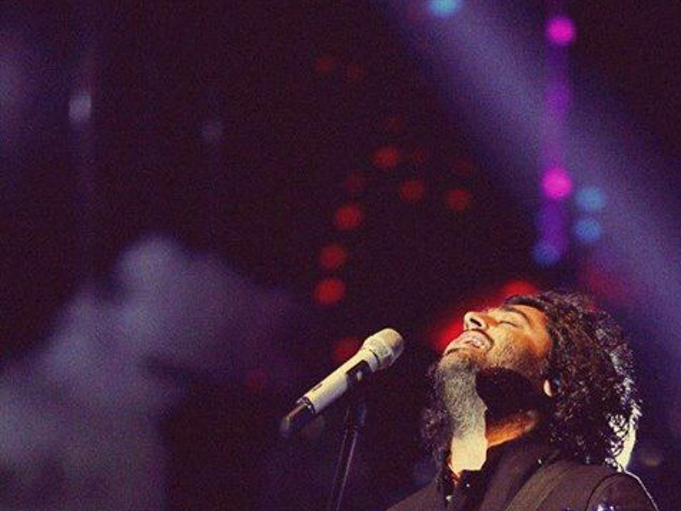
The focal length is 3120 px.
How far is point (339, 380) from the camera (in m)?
5.373
